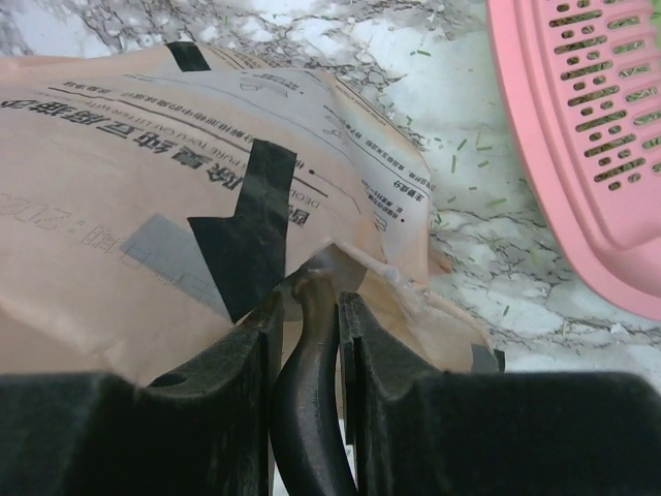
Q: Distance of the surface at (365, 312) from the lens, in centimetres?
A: 11.8 cm
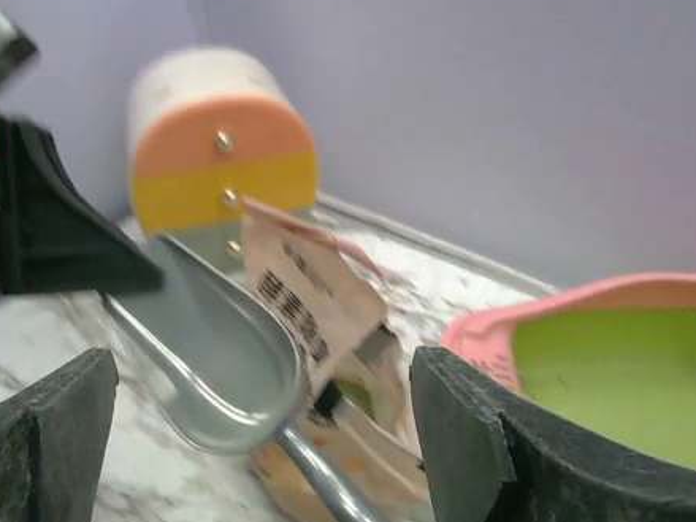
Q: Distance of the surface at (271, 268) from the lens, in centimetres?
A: 51.7 cm
